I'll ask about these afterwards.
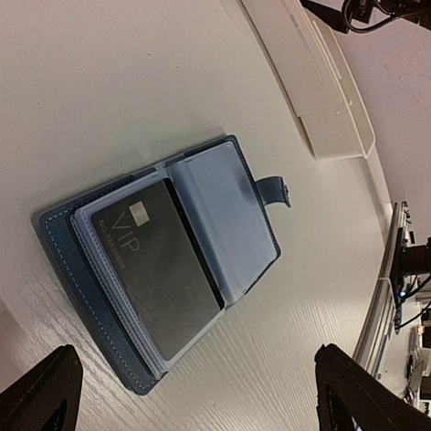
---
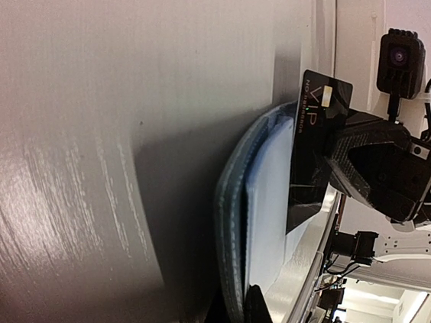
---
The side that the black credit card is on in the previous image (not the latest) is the left.
